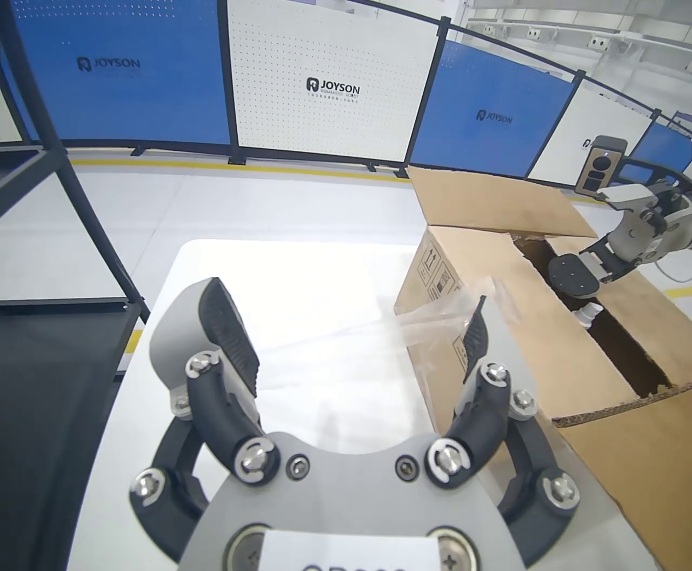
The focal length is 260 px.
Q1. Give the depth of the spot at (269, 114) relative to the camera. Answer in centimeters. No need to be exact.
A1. 195 centimeters

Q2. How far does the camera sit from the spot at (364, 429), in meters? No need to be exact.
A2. 0.29 meters

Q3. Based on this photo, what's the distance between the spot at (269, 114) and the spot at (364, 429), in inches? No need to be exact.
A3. 92 inches

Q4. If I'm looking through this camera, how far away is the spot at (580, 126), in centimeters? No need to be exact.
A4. 249 centimeters

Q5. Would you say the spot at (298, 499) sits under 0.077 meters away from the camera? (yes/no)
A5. Yes

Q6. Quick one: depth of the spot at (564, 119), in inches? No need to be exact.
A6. 95 inches

